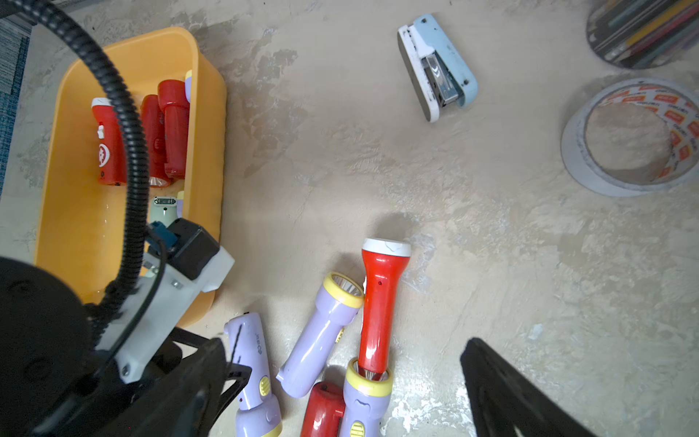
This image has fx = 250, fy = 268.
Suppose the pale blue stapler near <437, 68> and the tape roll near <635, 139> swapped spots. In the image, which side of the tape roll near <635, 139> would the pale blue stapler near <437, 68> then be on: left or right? Right.
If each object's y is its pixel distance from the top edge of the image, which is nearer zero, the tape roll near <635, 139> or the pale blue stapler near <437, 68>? The pale blue stapler.
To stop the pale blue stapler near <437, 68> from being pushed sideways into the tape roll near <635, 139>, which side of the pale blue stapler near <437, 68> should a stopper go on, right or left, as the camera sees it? Right.
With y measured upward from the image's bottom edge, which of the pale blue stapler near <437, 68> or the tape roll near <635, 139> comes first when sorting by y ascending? The tape roll.
